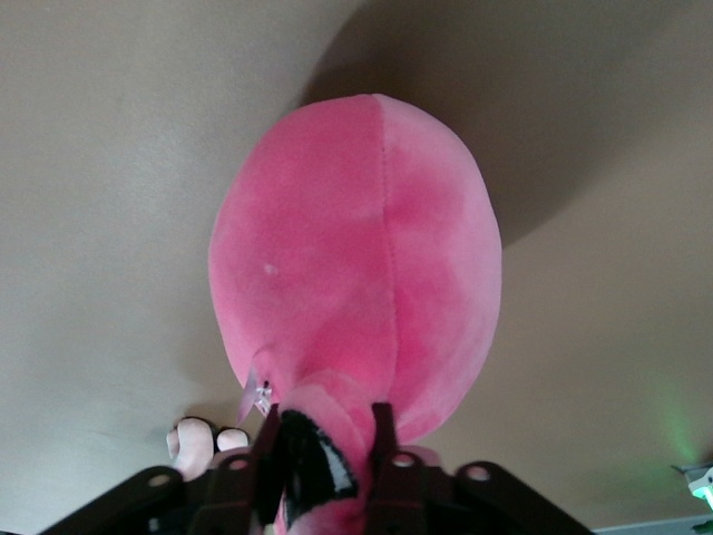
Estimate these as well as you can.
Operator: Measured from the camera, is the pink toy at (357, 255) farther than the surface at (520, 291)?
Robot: no
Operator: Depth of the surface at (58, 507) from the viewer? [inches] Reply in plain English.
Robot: I'd estimate 39.6 inches.
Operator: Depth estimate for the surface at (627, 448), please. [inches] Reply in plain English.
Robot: Roughly 19.2 inches from the viewpoint.
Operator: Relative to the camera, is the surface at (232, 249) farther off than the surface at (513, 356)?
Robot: no
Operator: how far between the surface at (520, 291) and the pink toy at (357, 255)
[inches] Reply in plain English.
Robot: Just about 8.2 inches.
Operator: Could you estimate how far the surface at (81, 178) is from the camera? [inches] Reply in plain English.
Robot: Looks like 11.1 inches.
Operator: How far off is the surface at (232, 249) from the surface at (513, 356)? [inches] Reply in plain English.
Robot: That's roughly 11.6 inches.
